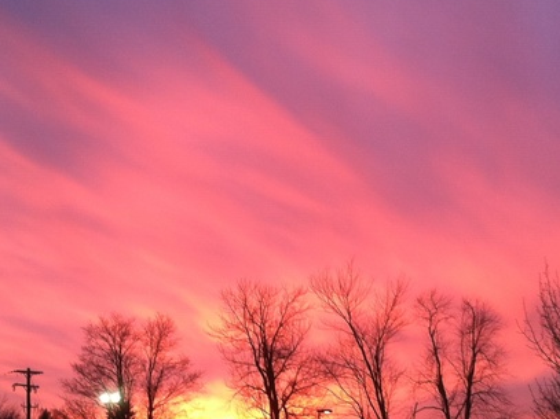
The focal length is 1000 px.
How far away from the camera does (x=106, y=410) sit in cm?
7013

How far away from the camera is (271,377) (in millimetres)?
61548

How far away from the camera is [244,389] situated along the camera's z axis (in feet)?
203

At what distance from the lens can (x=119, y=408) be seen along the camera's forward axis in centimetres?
6950
